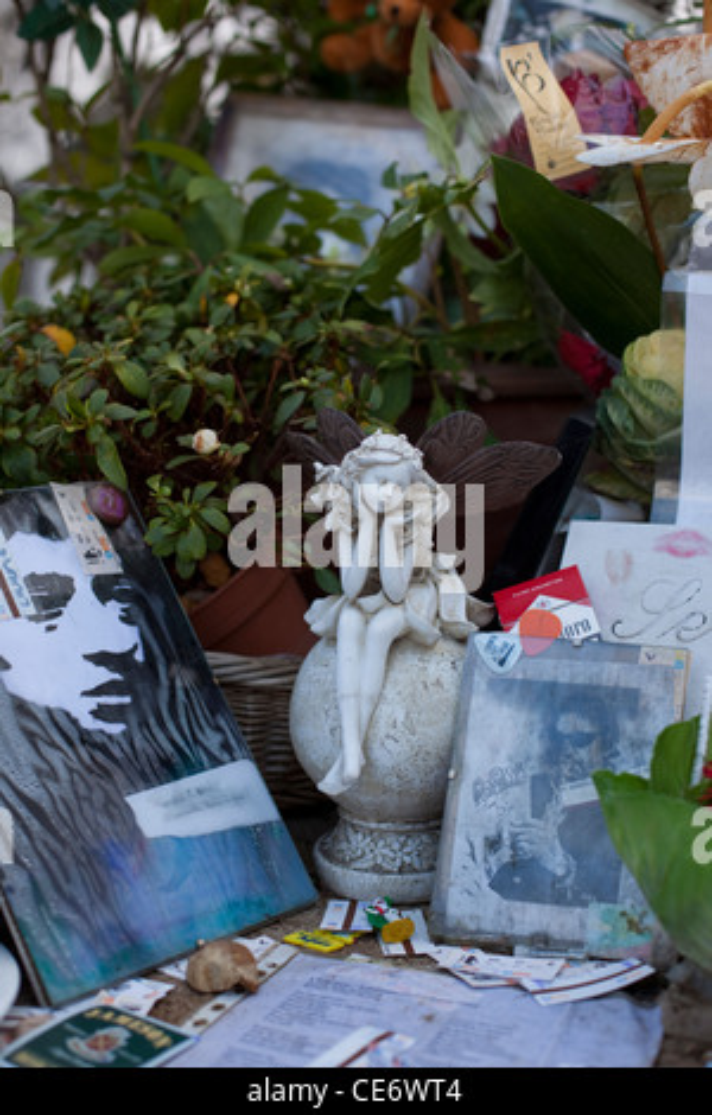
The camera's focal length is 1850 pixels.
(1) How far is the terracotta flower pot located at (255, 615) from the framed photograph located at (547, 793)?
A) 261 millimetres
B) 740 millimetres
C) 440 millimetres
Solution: A
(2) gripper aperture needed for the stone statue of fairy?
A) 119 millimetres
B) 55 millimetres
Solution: A
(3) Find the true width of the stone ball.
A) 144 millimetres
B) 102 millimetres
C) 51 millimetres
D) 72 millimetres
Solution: B
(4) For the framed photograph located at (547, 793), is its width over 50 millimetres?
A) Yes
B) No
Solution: A
